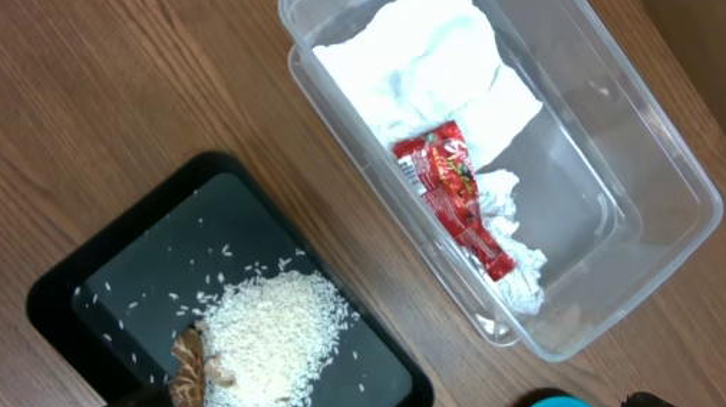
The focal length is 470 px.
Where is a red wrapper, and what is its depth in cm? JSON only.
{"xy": [432, 156], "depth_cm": 37.7}
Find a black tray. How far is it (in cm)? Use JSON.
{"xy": [155, 254], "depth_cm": 37.7}
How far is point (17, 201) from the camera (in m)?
0.362
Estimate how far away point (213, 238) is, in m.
0.384
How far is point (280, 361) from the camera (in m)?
0.389
